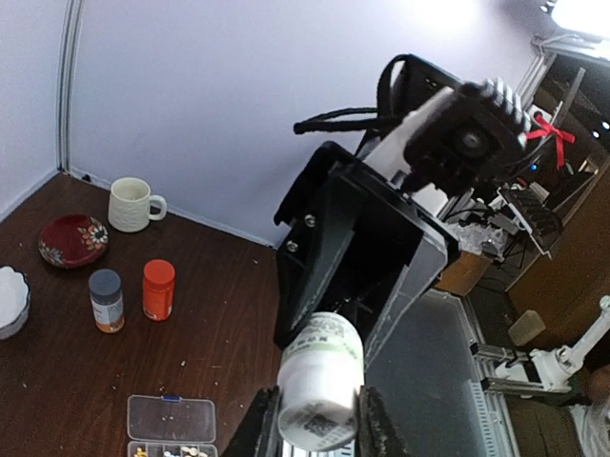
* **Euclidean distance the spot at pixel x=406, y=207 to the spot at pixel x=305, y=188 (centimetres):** 5.8
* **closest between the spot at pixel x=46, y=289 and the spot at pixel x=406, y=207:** spot at pixel x=406, y=207
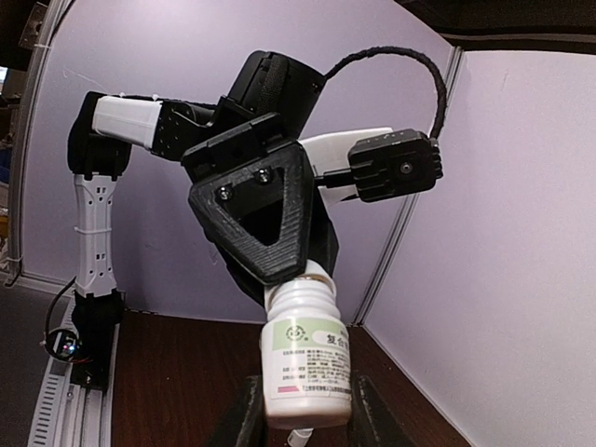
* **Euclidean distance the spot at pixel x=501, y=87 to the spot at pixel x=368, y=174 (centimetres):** 78.3
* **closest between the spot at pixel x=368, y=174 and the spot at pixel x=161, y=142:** spot at pixel x=368, y=174
